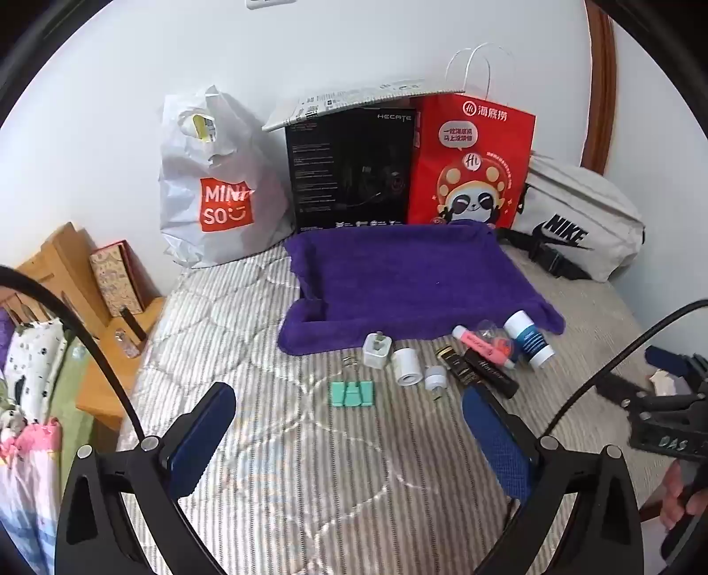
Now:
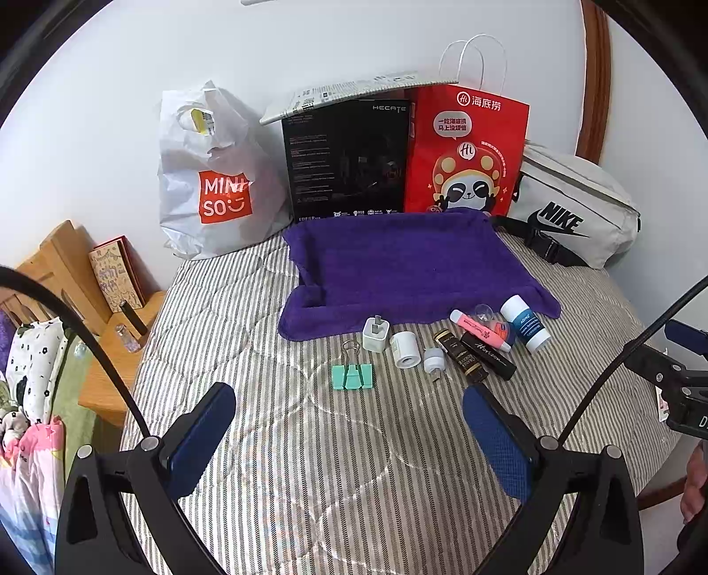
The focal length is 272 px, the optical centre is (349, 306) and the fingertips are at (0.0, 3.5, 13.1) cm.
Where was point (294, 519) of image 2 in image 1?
[289, 536]
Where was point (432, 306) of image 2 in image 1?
[435, 322]
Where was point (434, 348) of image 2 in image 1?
[436, 366]
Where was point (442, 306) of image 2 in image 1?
[445, 321]
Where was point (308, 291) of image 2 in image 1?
[308, 304]
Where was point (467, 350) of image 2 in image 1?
[469, 368]
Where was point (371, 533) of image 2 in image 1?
[367, 551]
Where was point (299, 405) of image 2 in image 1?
[297, 421]
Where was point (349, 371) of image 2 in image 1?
[348, 388]
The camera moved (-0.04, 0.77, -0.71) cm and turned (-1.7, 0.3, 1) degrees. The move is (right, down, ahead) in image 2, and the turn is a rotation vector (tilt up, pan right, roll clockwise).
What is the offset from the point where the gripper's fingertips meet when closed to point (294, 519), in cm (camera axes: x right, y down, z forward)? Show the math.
Match in image 1: (289, 536)
Lens distortion: too large to triangulate
Depth ≈ 18.3 cm
Right of the camera ≈ -5.0 cm
Down from the camera ≈ 19.0 cm
From the fingertips = (right, down, depth) - fingertips = (-5.0, 19.0, 18.3) - (0.0, 3.5, 13.1) = (-5.0, 15.5, 5.2) cm
Would the fingertips close on that exact spot? no
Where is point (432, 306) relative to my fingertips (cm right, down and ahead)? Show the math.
Match in image 1: (435, 322)
Lens distortion: small
Corrected for the turn = (435, 322) rotated by (1.7, -0.3, -1) degrees = (434, 312)
Shift in y = 312 - 306 = 6 px, too small to triangulate
Depth ≈ 31.5 cm
Right of the camera ≈ 9.9 cm
Down from the camera ≈ 0.0 cm
From the fingertips = (right, down, depth) - fingertips = (9.9, 0.0, 31.5) - (0.0, 3.5, 13.1) = (9.9, -3.5, 18.4) cm
Would the fingertips close on that exact spot? no
